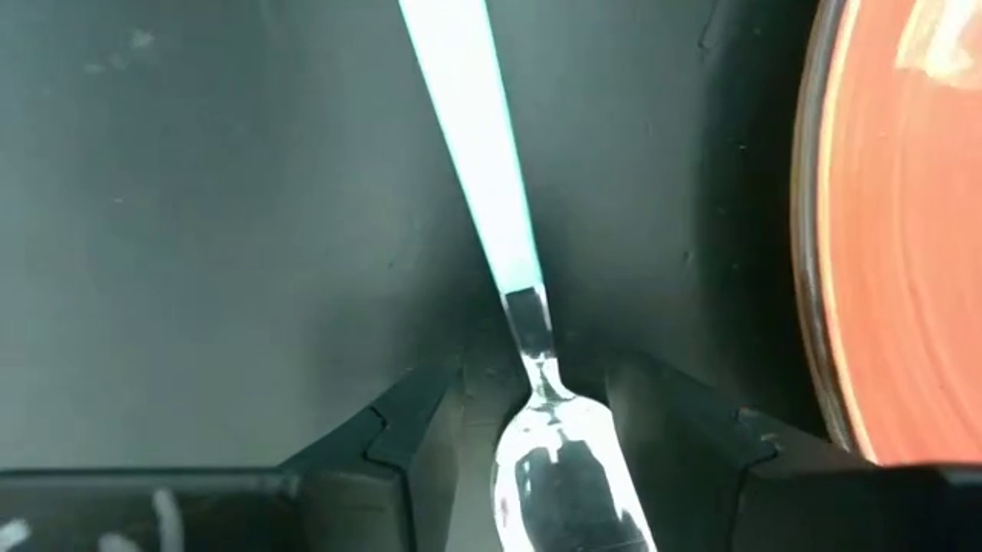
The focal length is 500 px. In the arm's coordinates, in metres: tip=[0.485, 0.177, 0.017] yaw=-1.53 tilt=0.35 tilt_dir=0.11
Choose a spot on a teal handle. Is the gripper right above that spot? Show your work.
Teal handle: pixel (467, 138)
Going straight down, the gripper lands at: (540, 367)
Gap right in the image ≈ -0.016 m
Gap up in the image ≈ 0.049 m
Image right, in the arm's axes = (cos(yaw), sin(yaw)) = (cos(-1.53), sin(-1.53)) = (0.041, -0.999)
Image up, in the arm's axes = (-sin(yaw), cos(yaw)) = (0.999, 0.041)
Move = gap right × image right + gap up × image up = -0.016 × (0.041, -0.999) + 0.049 × (0.999, 0.041) = (0.048, 0.018) m
Goal = tip + move = (0.485, 0.177) + (0.048, 0.018) = (0.533, 0.195) m
Length of the move = √(0.048² + 0.018²) = 0.051 m
Lined up (within 0.02 m)? 0.051 ≥ 0.02, so no
